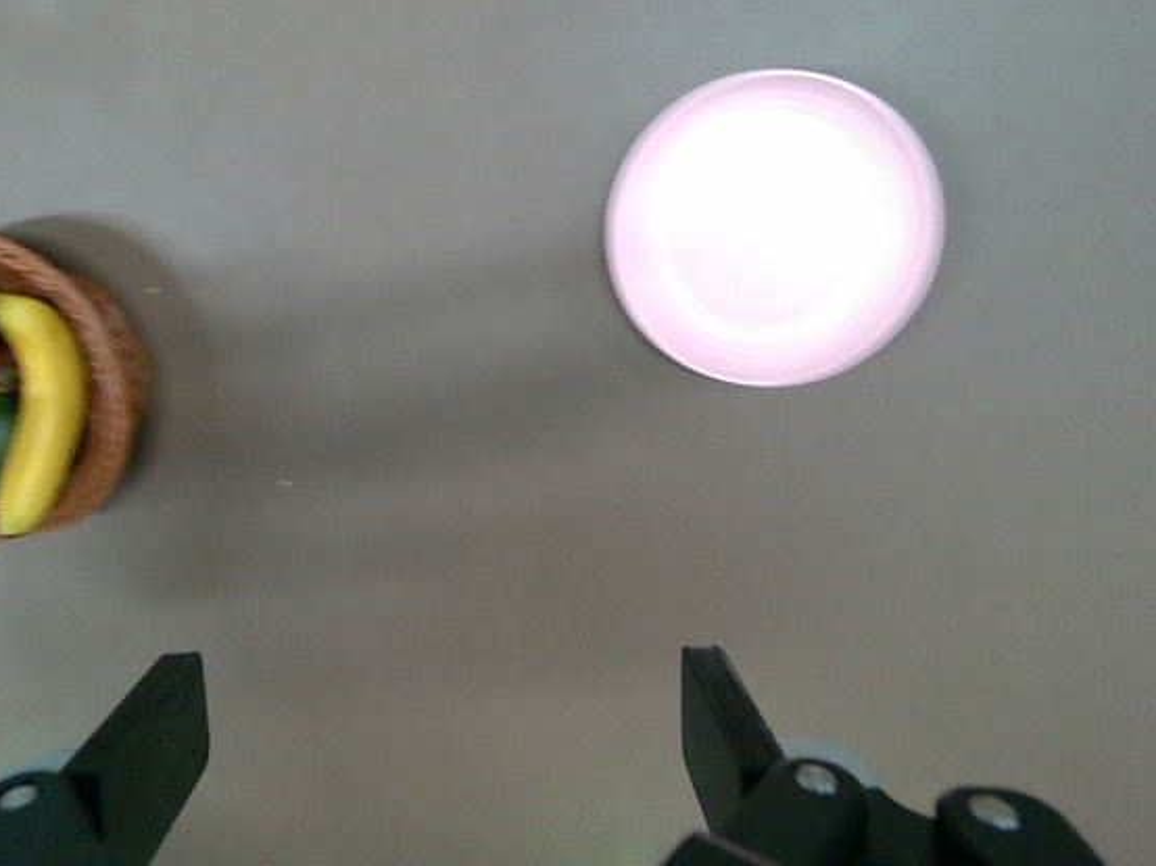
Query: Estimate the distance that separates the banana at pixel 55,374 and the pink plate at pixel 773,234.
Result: About 53.1 centimeters.
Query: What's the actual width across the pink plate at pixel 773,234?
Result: My estimate is 20.2 centimeters.
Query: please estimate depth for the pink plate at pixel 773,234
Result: The depth is 51.8 centimeters.
